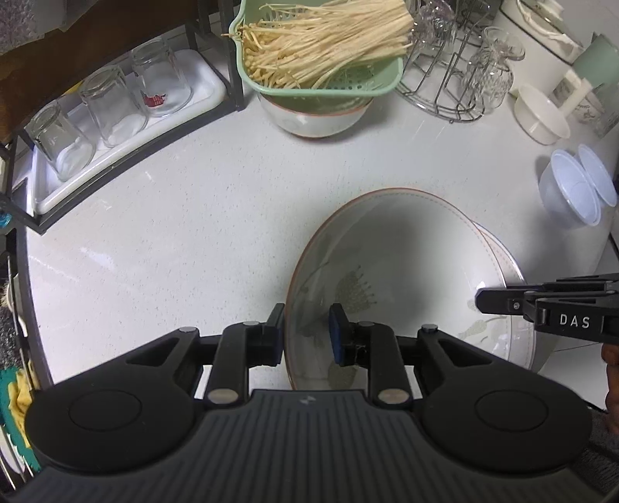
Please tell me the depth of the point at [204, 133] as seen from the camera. That's 0.283 m.
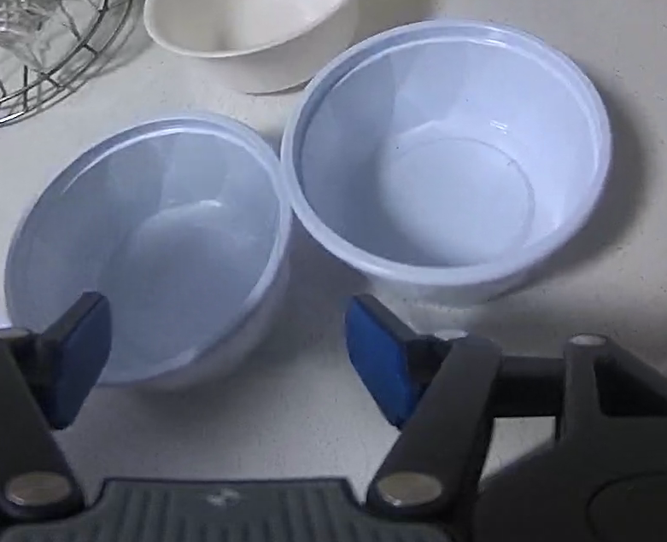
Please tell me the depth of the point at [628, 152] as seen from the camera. That's 0.246 m.
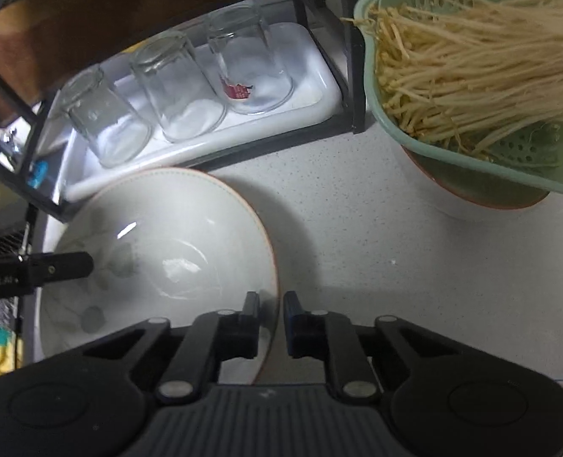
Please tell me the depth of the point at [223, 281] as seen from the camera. That's 0.195 m.
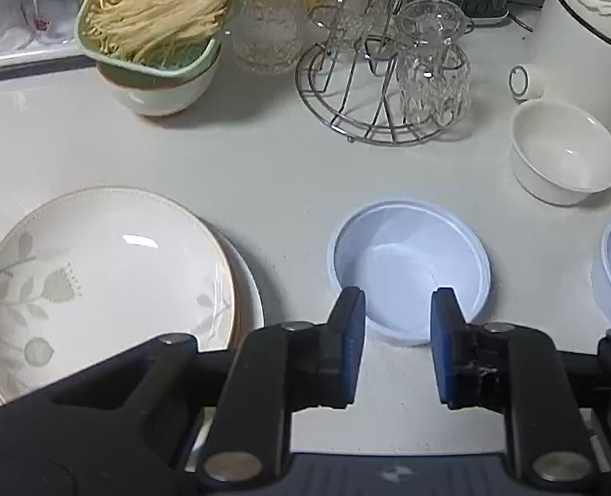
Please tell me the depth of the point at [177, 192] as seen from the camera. That's 0.460 m.
